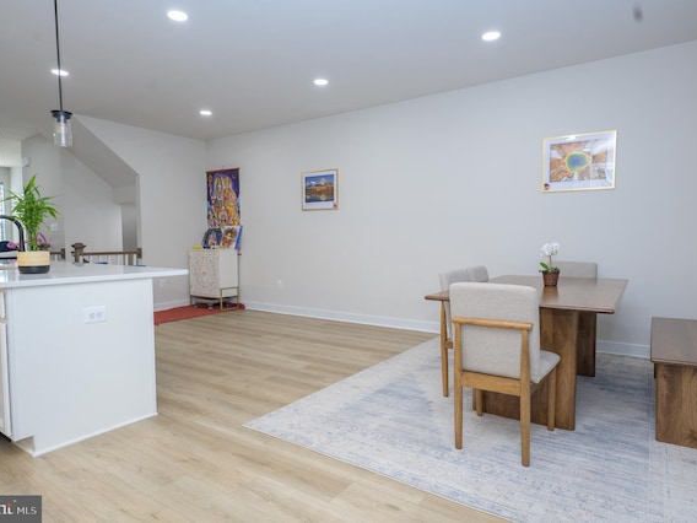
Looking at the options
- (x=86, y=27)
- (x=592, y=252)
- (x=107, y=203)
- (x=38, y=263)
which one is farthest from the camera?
(x=107, y=203)

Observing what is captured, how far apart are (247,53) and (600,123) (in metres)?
3.22

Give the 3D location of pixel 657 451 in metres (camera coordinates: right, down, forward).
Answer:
(1.58, 0.97, 2.23)

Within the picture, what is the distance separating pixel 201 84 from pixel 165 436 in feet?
11.5

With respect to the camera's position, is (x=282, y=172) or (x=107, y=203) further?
(x=107, y=203)

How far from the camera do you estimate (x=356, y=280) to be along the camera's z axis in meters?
5.61

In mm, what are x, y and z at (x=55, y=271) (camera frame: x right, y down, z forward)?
(-1835, 66, 2745)

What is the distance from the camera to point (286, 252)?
6.31 metres

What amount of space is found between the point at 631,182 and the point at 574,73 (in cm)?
115

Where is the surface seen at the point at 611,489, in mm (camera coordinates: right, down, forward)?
(1149, 994, 1906)

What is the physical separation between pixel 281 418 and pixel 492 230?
2.96 metres

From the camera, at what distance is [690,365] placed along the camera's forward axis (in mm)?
2156

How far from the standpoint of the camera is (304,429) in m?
2.57

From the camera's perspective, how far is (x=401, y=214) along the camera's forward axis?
5.18 metres

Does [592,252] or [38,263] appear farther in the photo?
[592,252]

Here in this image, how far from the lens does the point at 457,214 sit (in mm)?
4778

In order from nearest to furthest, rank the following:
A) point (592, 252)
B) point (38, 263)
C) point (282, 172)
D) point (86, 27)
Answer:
point (38, 263) → point (86, 27) → point (592, 252) → point (282, 172)

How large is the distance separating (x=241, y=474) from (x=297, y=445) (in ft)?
1.24

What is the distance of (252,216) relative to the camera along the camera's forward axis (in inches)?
263

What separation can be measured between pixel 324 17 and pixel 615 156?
9.18 feet

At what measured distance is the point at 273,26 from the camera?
10.8ft

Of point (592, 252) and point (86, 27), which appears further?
point (592, 252)

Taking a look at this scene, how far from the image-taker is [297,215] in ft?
20.2
